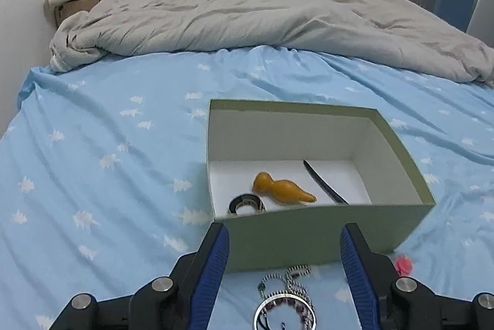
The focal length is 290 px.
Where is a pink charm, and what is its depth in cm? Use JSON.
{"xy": [404, 259], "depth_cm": 33.9}
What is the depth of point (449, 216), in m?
0.41
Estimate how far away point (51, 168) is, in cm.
34.4
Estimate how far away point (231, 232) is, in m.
0.24
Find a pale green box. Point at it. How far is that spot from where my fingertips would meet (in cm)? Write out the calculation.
Where the fingertips would meet: at (282, 229), depth ≈ 13.1 cm
Pale green box: at (350, 145), depth ≈ 45.1 cm
Forward = object depth - fingertip depth = 45.1 - 13.1 = 32.0 cm
Right of the fingertips ≈ 10.8 cm
Down from the fingertips ≈ -4.9 cm
Distance = √(forward² + right² + down²) = √(32.0² + 10.8² + (-4.9)²) = 34.1 cm
